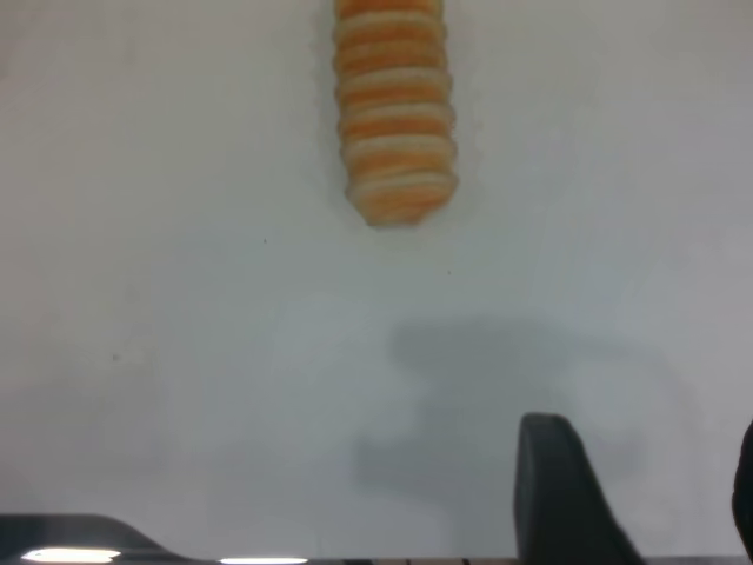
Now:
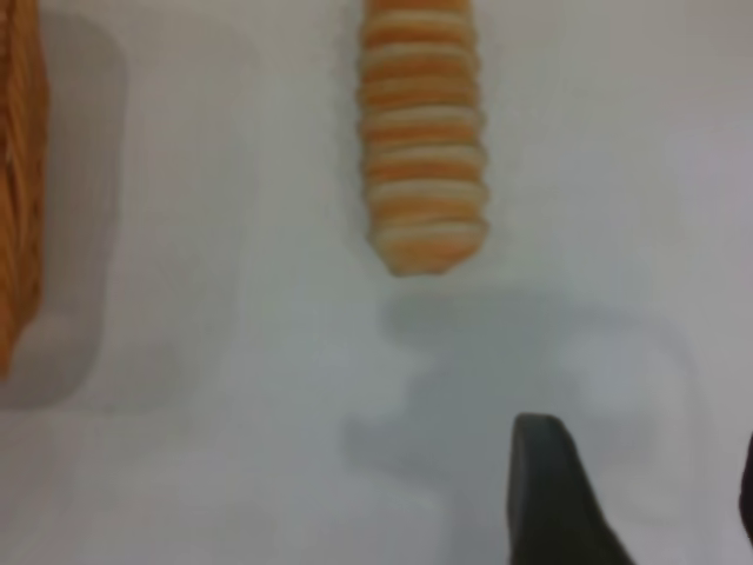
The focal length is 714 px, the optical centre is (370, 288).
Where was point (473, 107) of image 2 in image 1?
[441, 70]
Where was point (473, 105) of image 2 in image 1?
[441, 68]
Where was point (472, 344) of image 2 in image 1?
[446, 292]
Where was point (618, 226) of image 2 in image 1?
[578, 182]
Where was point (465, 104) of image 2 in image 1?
[434, 66]
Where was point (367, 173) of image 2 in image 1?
[344, 133]
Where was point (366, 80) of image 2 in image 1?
[342, 47]
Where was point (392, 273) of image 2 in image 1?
[368, 223]
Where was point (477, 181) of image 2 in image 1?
[446, 137]
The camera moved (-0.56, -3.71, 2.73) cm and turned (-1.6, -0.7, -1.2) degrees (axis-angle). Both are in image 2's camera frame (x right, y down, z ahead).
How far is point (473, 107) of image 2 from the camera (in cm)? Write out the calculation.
In image 1: (441, 70)
Lens distortion: small
Without the rotation = (441, 70) rotated by (1.6, 0.7, 1.2) degrees = (455, 49)
Shift in y = 49 − 107 = -58 px
Pixels from centre = 49 − 288 = -239 px
Depth = (focal length × move down − pixels from centre × move ahead) / shift = (714 × (-3.71) − (-239) × 2.73) / (-58) = (-2648.94 − (-652.47)) / (-58) = -1996.47 / (-58) = 34.4 cm
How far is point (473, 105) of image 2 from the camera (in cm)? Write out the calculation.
In image 1: (441, 68)
Lens distortion: small
Without the rotation = (441, 68) rotated by (1.6, 0.7, 1.2) degrees = (455, 47)
Shift in y = 47 − 105 = -58 px
Pixels from centre = 47 − 288 = -241 px
Depth = (focal length × move down − pixels from centre × move ahead) / shift = (714 × (-3.71) − (-241) × 2.73) / (-58) = (-2648.94 − (-657.93)) / (-58) = -1991.01 / (-58) = 34.3 cm
